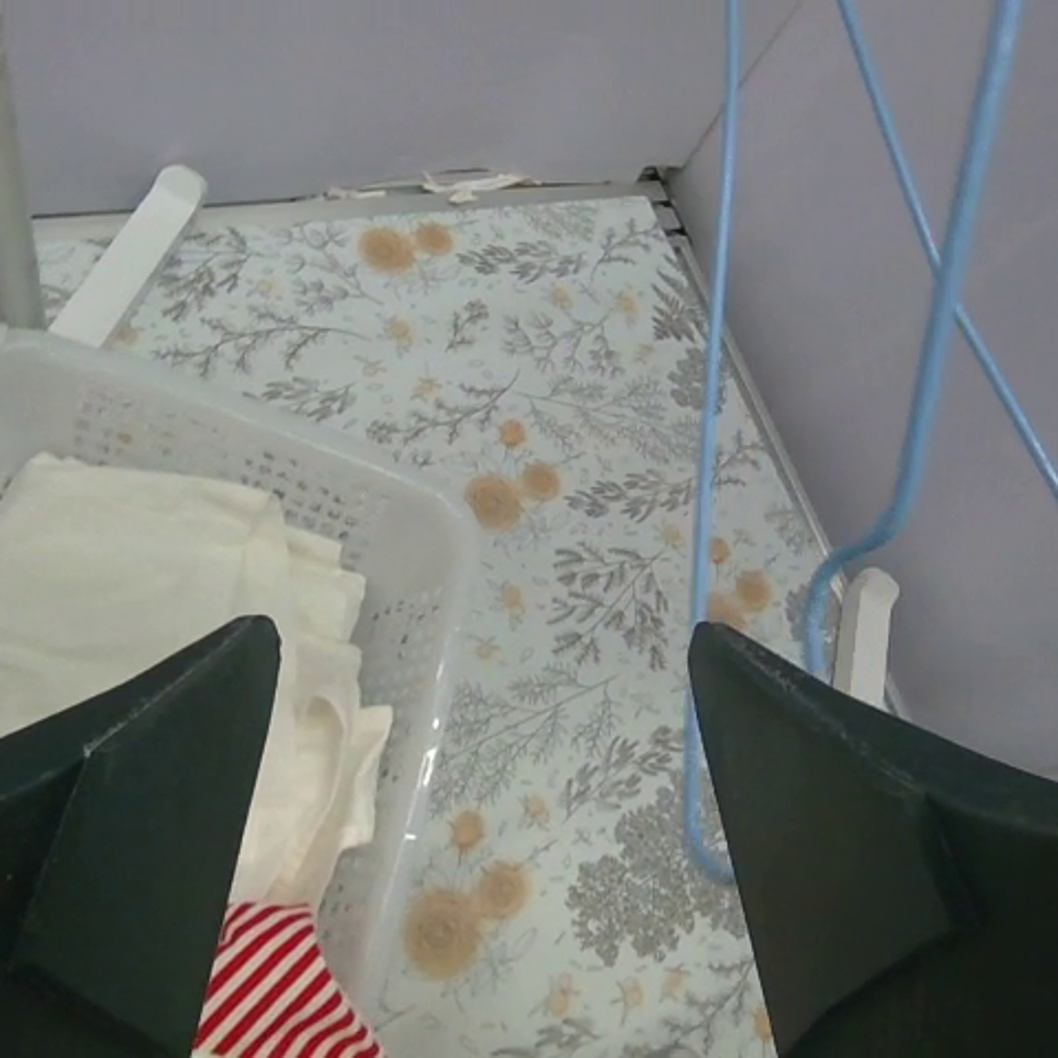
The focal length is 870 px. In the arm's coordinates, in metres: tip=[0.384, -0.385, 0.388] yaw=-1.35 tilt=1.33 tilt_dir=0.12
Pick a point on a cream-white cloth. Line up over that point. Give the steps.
Cream-white cloth: pixel (102, 567)
Going straight down, the gripper lands at: (222, 836)
Offset right in the picture ≈ -0.080 m
Offset up in the picture ≈ 0.118 m
Picture right, in the arm's axes = (cos(yaw), sin(yaw)) = (cos(-1.35), sin(-1.35)) = (0.219, -0.976)
Picture up, in the arm's axes = (-sin(yaw), cos(yaw)) = (0.976, 0.219)
Move = offset right × picture right + offset up × picture up = -0.080 × (0.219, -0.976) + 0.118 × (0.976, 0.219) = (0.098, 0.104) m
Goal = tip + move = (0.384, -0.385) + (0.098, 0.104) = (0.482, -0.281) m
Length of the move = √(0.098² + 0.104²) = 0.143 m
Lined up to begin with (within 0.02 m)? 0.143 ≥ 0.02, so no
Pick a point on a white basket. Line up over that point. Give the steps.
White basket: pixel (18, 395)
Going straight down, the gripper lands at: (222, 836)
Offset right in the picture ≈ -0.131 m
Offset up in the picture ≈ 0.187 m
Picture right, in the arm's axes = (cos(yaw), sin(yaw)) = (cos(-1.35), sin(-1.35)) = (0.219, -0.976)
Picture up, in the arm's axes = (-sin(yaw), cos(yaw)) = (0.976, 0.219)
Move = offset right × picture right + offset up × picture up = -0.131 × (0.219, -0.976) + 0.187 × (0.976, 0.219) = (0.154, 0.169) m
Goal = tip + move = (0.384, -0.385) + (0.154, 0.169) = (0.538, -0.216) m
Length of the move = √(0.154² + 0.169²) = 0.229 m
Lined up to begin with (within 0.02 m)? 0.229 ≥ 0.02, so no
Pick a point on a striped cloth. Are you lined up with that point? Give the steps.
Striped cloth: pixel (274, 1003)
Going straight down, the gripper lands at: (222, 836)
Offset right in the picture ≈ 0.014 m
Offset up in the picture ≈ -0.071 m
Picture right, in the arm's axes = (cos(yaw), sin(yaw)) = (cos(-1.35), sin(-1.35)) = (0.219, -0.976)
Picture up, in the arm's axes = (-sin(yaw), cos(yaw)) = (0.976, 0.219)
Move = offset right × picture right + offset up × picture up = 0.014 × (0.219, -0.976) + (-0.071) × (0.976, 0.219) = (-0.066, -0.029) m
Goal = tip + move = (0.384, -0.385) + (-0.066, -0.029) = (0.318, -0.414) m
Length of the move = √((-0.066)² + (-0.029)²) = 0.072 m
Lined up (within 0.02 m)? 0.072 ≥ 0.02, so no
